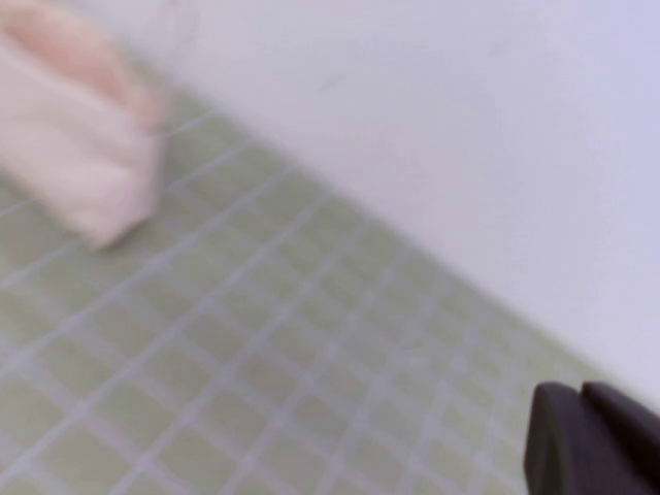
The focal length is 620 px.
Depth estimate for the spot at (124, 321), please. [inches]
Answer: Estimated at 16.6 in.
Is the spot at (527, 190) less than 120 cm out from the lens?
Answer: Yep
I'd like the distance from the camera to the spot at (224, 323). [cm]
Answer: I'd estimate 45.8 cm.
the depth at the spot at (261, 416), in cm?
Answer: It's about 41.8 cm away.
